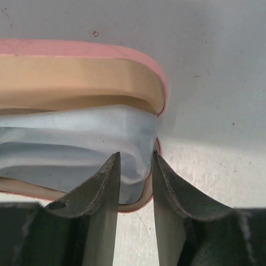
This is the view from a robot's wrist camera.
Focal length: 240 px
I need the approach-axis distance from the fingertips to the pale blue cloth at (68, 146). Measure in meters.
About 0.020 m
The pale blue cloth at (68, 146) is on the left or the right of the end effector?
Left
